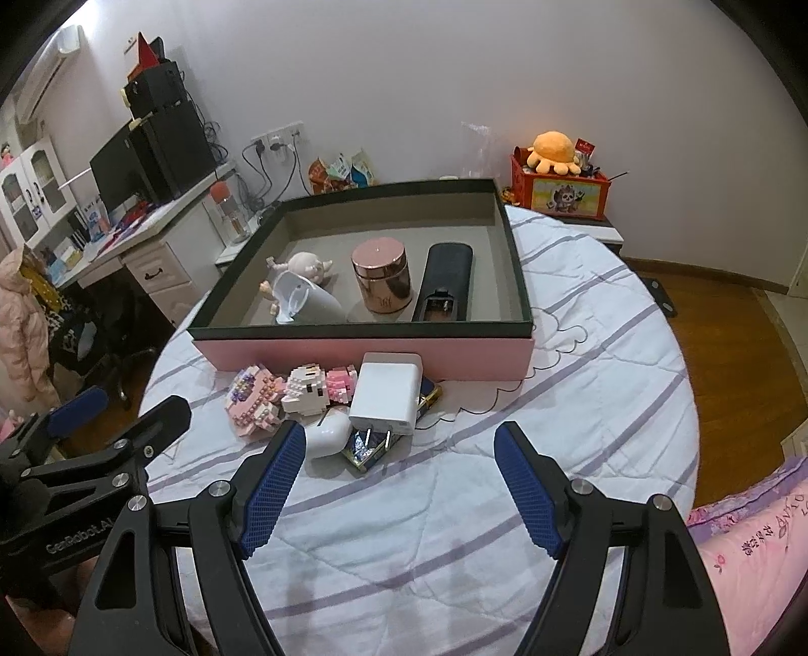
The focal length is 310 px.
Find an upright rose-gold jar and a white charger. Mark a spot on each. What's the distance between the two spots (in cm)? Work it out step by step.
Upright rose-gold jar: pixel (382, 280), depth ≈ 23.7 cm
White charger: pixel (387, 399), depth ≈ 17.9 cm
Offset in the image plane ≈ 8.2 cm
Depth offset = 23.7 - 17.9 = 5.8 cm
Total distance = sqrt(offset in the image plane^2 + depth offset^2) = sqrt(8.2^2 + 5.8^2) = 10.0 cm
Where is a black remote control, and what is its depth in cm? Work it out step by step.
Location: (445, 288)
Edges: (422, 280), (469, 285)
Apparent span = sqrt((469 - 422)^2 + (285 - 280)^2) = 47 px
True span ≈ 4.0 cm
Depth = focal length * true span / apparent span = 310 * 4.0 / 47 = 26.4 cm
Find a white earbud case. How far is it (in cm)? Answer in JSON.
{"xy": [327, 437], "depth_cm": 17.7}
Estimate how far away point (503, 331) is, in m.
0.174
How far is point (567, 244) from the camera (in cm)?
28.6
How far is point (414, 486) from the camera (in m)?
0.172
